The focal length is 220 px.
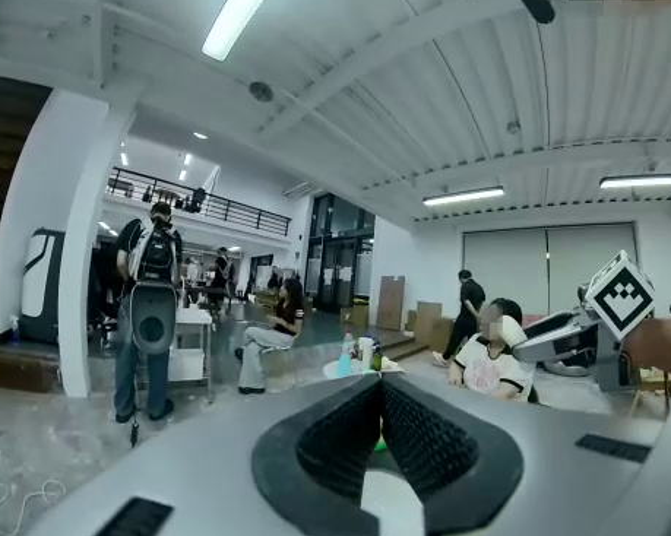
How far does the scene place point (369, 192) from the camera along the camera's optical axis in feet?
11.712

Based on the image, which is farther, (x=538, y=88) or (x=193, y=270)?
(x=193, y=270)

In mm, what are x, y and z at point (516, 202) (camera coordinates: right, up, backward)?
(3104, 1174, -2963)

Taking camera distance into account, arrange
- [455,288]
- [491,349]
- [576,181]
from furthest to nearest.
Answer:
[455,288], [576,181], [491,349]

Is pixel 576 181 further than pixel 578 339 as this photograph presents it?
Yes

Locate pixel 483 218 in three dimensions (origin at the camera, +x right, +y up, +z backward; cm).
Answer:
(294.0, 102.2, -376.8)

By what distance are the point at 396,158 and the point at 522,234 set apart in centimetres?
297.4

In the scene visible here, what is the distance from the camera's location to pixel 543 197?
2573 mm

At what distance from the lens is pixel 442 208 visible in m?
3.924

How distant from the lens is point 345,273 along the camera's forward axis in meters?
5.684

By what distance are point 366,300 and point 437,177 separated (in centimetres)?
344.0

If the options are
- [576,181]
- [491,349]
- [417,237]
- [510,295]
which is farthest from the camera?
[417,237]

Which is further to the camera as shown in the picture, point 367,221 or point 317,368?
point 367,221

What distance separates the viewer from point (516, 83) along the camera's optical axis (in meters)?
1.070

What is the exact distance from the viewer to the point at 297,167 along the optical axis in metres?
2.721

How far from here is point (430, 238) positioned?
460.1 cm

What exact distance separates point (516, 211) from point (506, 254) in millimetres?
887

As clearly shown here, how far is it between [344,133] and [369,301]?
4048 mm

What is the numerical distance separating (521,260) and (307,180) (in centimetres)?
404.9

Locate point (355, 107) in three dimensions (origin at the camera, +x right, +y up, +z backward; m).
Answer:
(0.144, 1.562, -1.868)

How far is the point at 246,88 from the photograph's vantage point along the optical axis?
175.0 centimetres

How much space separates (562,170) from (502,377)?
2.918 m

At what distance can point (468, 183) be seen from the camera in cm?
282.6
